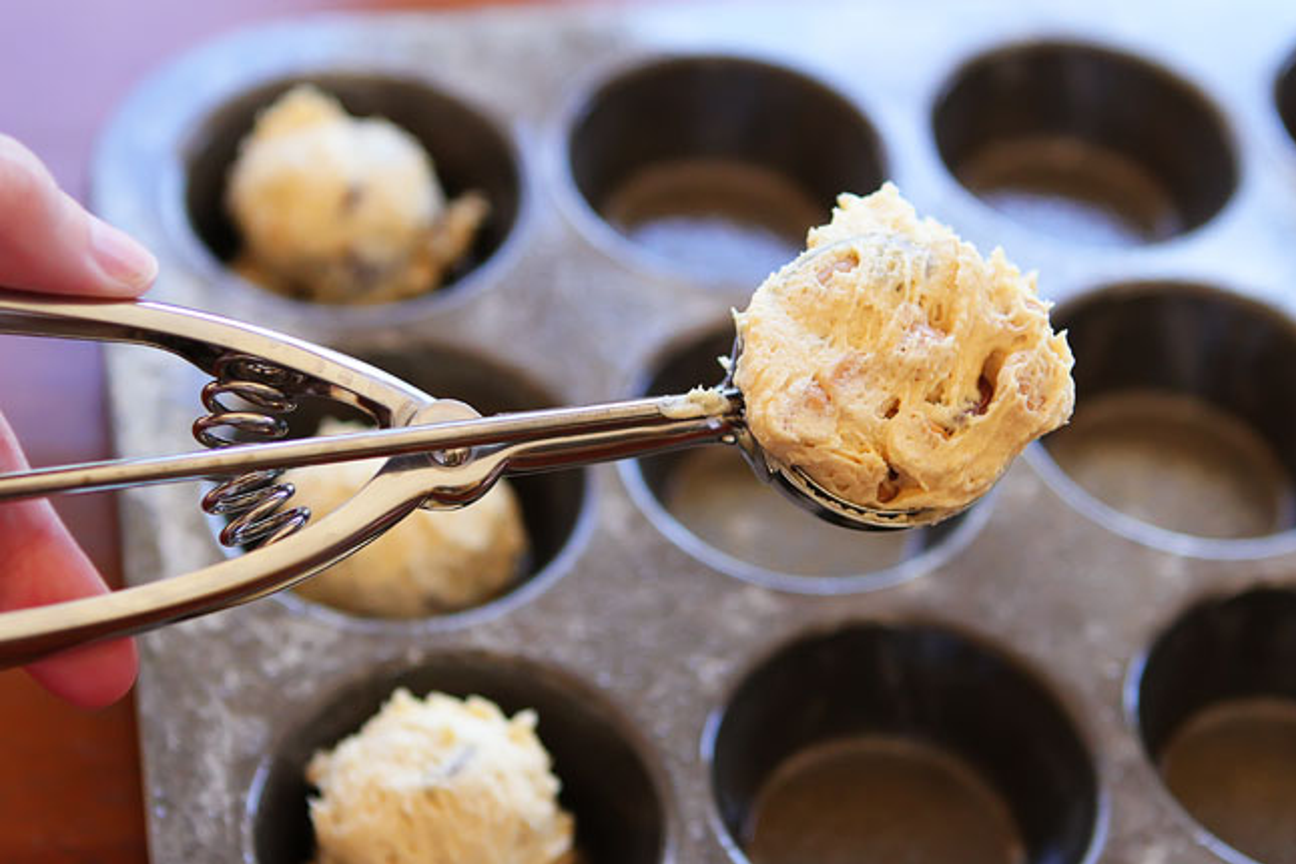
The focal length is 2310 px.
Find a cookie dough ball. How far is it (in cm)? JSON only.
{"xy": [899, 361], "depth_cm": 33.1}
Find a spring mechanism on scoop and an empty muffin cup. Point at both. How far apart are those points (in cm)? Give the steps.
Spring mechanism on scoop: pixel (249, 425), depth ≈ 33.2 cm
Empty muffin cup: pixel (903, 788), depth ≈ 42.9 cm
Difference across the image ≈ 12.1 cm
Depth difference = 42.9 − 33.2 = 9.7 cm
Straight-line distance = √(difference across the image² + depth difference²) = √(12.1² + 9.7²) = 15.5 cm
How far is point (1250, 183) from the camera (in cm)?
49.5
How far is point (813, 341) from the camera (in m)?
0.334
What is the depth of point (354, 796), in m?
0.372
